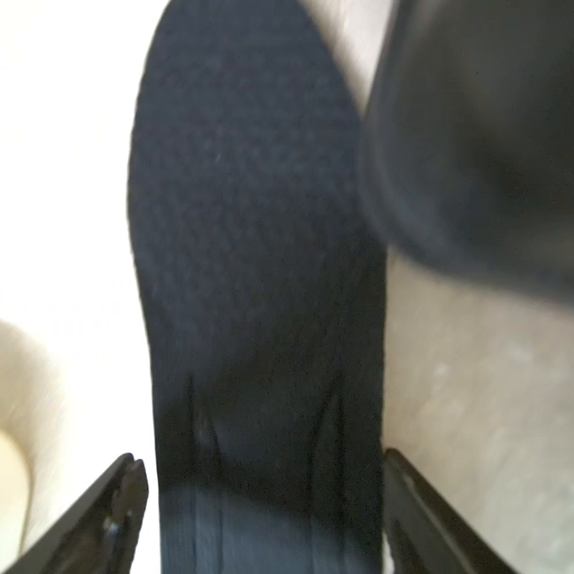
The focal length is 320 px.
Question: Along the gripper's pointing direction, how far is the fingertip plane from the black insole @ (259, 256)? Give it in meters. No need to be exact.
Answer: 0.03 meters from the fingertips.

